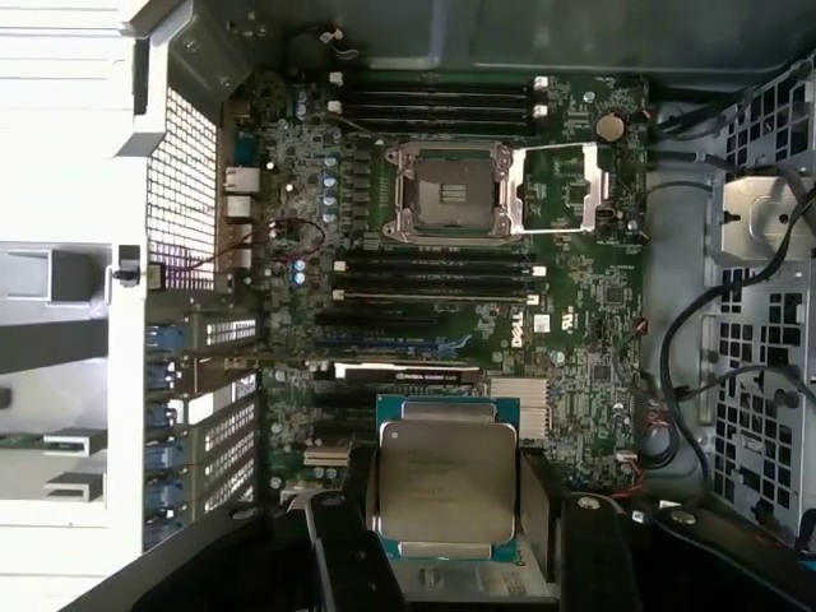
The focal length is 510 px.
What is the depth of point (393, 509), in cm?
15.9
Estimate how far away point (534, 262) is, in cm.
37.2
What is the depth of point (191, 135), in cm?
30.2
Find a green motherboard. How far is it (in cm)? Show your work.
Position in the image: (451, 251)
Edge pixels: (252, 283), (640, 279)
Size in pixels = √((640 - 252)² + (283 - 279)²) = 388 px
Real size ≈ 29.2 cm
Depth = focal length × real size / size in pixels = 510 × 29.2 / 388 = 38.4 cm
